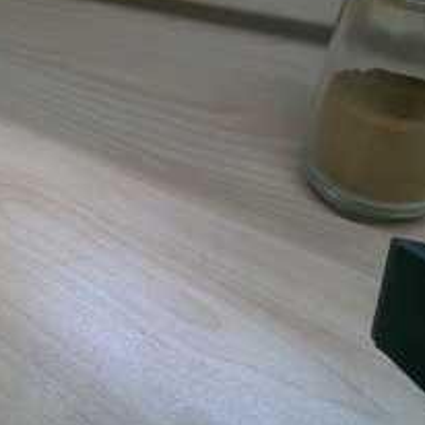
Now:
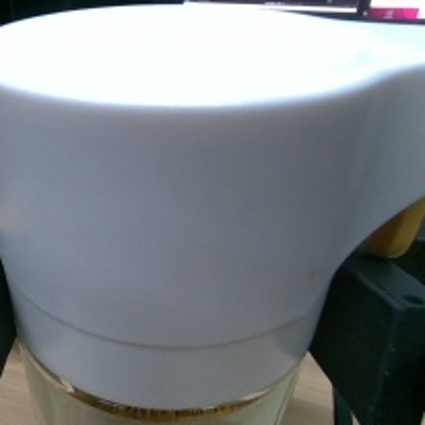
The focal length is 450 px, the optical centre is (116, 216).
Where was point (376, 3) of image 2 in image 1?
out of view
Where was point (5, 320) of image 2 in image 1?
on the gripper
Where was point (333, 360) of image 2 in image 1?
on the gripper
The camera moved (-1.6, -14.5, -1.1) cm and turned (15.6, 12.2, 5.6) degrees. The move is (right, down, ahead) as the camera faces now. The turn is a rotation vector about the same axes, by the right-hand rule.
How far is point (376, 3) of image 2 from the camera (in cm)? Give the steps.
Match in image 1: out of view, so can't triangulate
Depth by eye ≈ 184.4 cm
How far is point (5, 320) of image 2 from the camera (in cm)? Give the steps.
Match in image 1: it moves with the camera, so can't triangulate
Depth by eye ≈ 8.6 cm
